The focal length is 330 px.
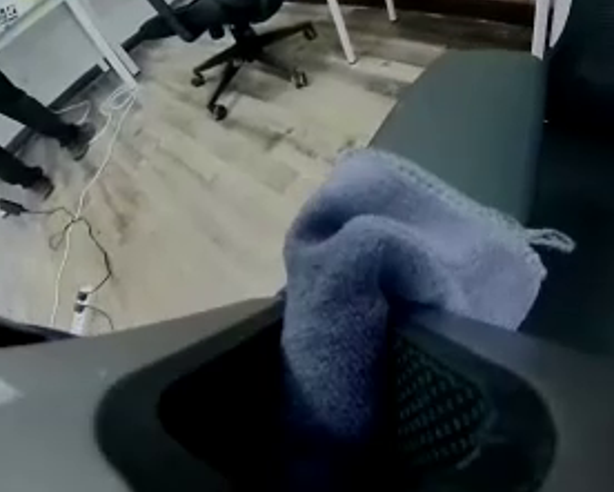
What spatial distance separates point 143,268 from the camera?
1.10m

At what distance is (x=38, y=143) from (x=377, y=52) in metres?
2.35

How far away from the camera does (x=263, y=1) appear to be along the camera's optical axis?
3.061ft

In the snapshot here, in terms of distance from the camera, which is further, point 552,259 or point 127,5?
point 127,5

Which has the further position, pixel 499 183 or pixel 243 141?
pixel 243 141

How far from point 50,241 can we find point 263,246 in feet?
3.66

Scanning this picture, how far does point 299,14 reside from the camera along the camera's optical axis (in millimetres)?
1540

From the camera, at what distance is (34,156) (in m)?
1.91

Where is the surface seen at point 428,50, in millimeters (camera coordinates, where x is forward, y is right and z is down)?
(1072, 465, -727)

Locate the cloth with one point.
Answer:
[408,252]

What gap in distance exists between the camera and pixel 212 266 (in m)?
1.00

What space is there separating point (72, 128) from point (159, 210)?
3.137ft

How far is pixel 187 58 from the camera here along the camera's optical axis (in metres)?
1.75

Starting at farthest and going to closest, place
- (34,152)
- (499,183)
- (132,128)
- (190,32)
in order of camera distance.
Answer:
(34,152)
(132,128)
(190,32)
(499,183)

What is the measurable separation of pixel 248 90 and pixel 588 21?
53.89 inches

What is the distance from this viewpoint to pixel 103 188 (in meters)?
1.41

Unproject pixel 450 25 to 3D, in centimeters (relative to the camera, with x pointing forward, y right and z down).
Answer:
(109.4, 59.5, -87.8)

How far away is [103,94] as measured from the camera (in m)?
1.98
